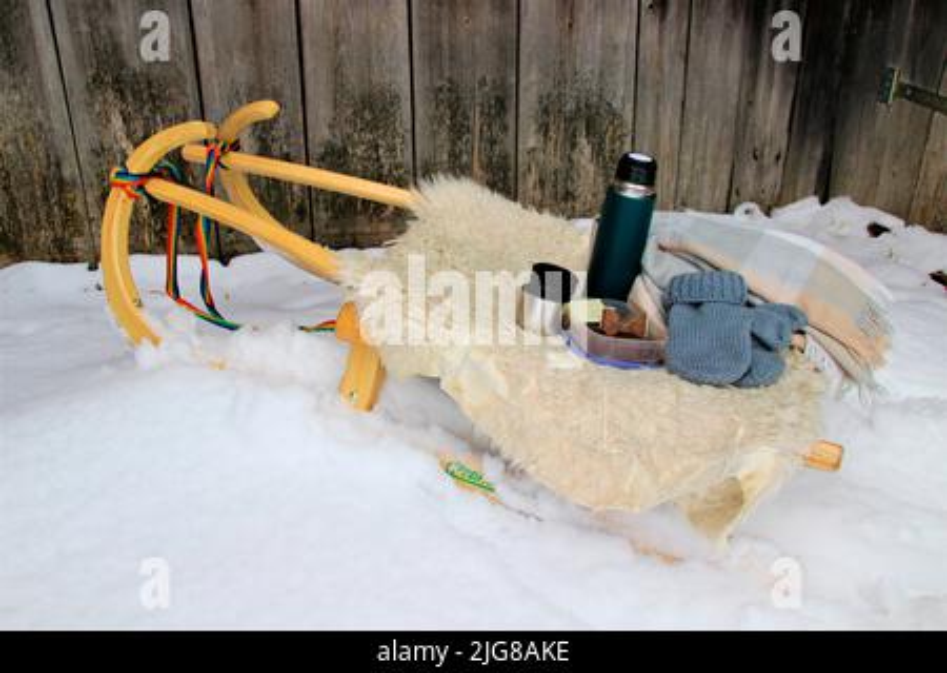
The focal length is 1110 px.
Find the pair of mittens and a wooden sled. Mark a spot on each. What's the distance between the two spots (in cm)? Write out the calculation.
Pair of mittens: at (724, 331), depth ≈ 185.8 cm
Wooden sled: at (266, 234), depth ≈ 197.9 cm
Gap in the image plane ≈ 80.6 cm
Depth gap = 197.9 - 185.8 = 12.1 cm
Total distance = √(gap in the image plane² + depth gap²) = √(80.6² + 12.1²) = 81.5 cm
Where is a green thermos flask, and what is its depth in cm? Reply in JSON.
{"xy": [621, 228], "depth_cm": 202.5}
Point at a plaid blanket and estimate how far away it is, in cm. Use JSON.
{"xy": [777, 282], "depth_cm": 203.1}
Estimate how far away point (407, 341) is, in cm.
188.3
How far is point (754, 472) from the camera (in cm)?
173.4
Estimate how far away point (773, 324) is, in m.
1.86
